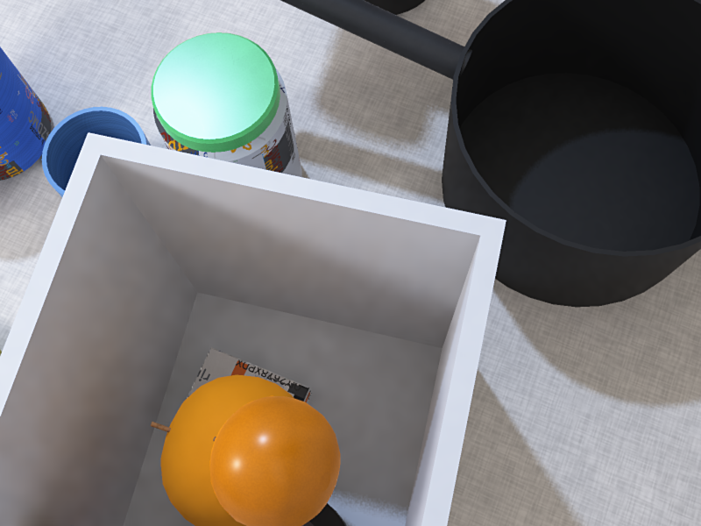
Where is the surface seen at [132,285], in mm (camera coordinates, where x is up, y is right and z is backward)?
(-13, -123, -451)

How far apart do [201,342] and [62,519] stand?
17.0 cm

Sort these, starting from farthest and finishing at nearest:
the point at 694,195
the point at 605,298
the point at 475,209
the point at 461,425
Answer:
the point at 694,195 → the point at 605,298 → the point at 475,209 → the point at 461,425

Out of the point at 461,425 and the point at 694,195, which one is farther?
the point at 694,195

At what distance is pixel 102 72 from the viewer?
647 mm

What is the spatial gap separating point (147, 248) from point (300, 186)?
0.449ft

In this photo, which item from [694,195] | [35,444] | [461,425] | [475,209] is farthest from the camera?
[694,195]

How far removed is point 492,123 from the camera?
617 mm

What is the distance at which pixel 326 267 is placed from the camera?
453mm

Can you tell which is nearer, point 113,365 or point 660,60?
point 113,365

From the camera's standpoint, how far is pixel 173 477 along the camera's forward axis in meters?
0.397

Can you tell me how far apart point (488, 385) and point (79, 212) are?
30.9cm

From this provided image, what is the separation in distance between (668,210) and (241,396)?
0.359 m

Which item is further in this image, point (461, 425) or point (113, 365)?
point (113, 365)

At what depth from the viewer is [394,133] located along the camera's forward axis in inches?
24.45

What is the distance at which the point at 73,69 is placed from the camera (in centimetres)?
64.9

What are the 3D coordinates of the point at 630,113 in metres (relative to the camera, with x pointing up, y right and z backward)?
(0.115, 0.216, -0.616)

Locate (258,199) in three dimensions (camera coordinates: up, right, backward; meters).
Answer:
(0.030, -0.044, -0.380)

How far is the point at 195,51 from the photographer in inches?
19.33

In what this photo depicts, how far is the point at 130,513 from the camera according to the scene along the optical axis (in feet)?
1.738

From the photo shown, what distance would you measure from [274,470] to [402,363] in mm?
235

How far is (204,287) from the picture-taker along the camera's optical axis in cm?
56.0

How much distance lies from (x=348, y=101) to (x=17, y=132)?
0.247m
